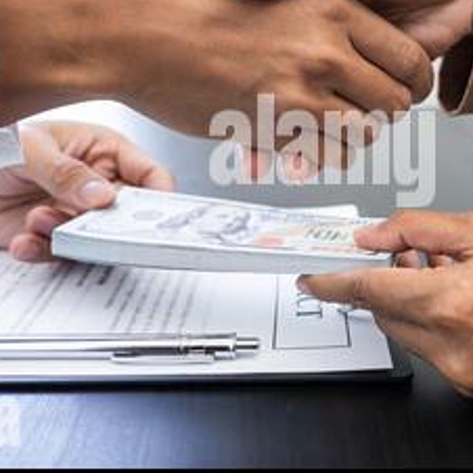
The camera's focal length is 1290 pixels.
Could you tell me how far apart the us dollar bill at (212, 235) and the silver pen at (105, 346) really are?
[A] 7.6 centimeters
[B] 1.3 centimeters
[C] 4.2 centimeters
[D] 2.4 centimeters
Answer: A
From where this photo was taken, how far away is the pen clip?
[A] 54.1 centimeters
[B] 27.0 centimeters
[C] 38.2 centimeters
[D] 76.6 centimeters
Answer: A
Of the surface at (70, 417) and the us dollar bill at (212, 235), which lies nearer to the camera?
[A] the us dollar bill at (212, 235)
[B] the surface at (70, 417)
Answer: B
What depth would a depth sensor at the camera report for the silver pen?
[A] 54.5 centimeters
[B] 24.8 centimeters
[C] 36.8 centimeters
[D] 16.7 centimeters
Answer: A
Which is the more distant of the surface at (319, 386) and the surface at (375, 111)?
[A] the surface at (319, 386)
[B] the surface at (375, 111)
Answer: B
I need to know if the surface at (252, 312) is closer than 40 centimeters to the camera.
[A] No
[B] Yes
Answer: A
